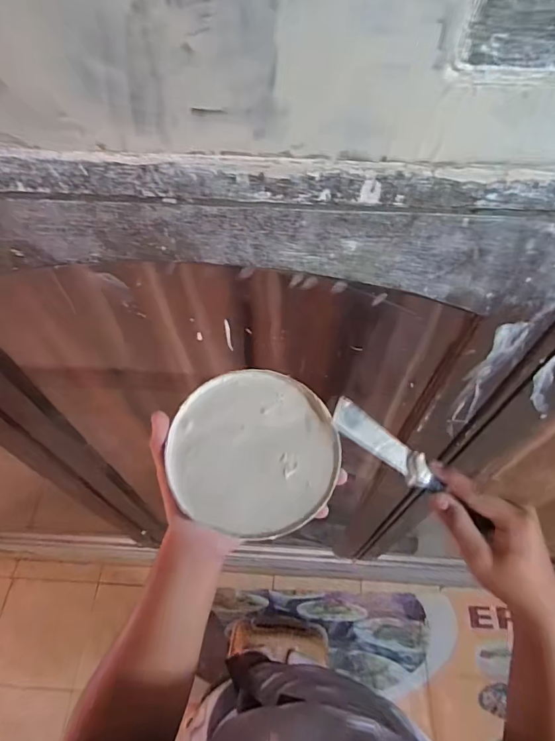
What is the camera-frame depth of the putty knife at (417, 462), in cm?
42.0
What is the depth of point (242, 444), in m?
0.385
